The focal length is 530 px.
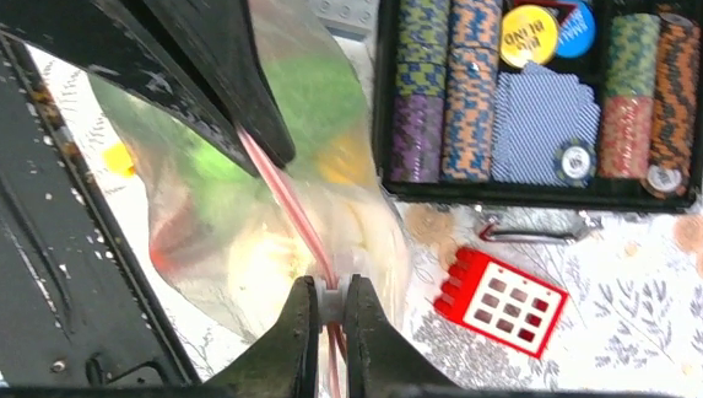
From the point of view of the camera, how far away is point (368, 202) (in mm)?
160

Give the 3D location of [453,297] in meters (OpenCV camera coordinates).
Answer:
(0.086, 0.084, 0.449)

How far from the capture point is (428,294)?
0.470 meters

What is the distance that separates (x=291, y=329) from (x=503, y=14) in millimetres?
427

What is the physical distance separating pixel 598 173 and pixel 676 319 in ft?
0.596

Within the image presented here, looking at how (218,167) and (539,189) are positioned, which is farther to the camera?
(539,189)

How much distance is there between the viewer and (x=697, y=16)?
479mm

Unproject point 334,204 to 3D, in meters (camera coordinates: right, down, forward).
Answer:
(-0.005, 0.002, 0.152)

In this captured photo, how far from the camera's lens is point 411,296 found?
46.7 centimetres

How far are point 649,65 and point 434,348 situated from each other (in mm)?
301

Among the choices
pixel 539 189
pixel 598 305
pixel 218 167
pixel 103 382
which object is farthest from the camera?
pixel 598 305

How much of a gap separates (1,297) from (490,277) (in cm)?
39.2

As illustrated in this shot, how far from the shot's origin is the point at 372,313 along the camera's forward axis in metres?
0.110

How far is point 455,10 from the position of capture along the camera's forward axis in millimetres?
427

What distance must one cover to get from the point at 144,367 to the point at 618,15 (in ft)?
1.640

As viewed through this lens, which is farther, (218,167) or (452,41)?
(452,41)

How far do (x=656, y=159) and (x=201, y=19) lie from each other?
468 mm

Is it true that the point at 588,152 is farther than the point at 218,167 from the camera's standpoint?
Yes

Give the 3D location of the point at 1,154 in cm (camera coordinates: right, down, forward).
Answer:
(-26.9, -3.5, 40.0)

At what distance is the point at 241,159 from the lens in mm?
141

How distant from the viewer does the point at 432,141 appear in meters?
0.419

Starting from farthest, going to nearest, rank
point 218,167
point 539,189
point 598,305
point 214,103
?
point 598,305 → point 539,189 → point 218,167 → point 214,103

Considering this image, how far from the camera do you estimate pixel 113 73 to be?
104 millimetres
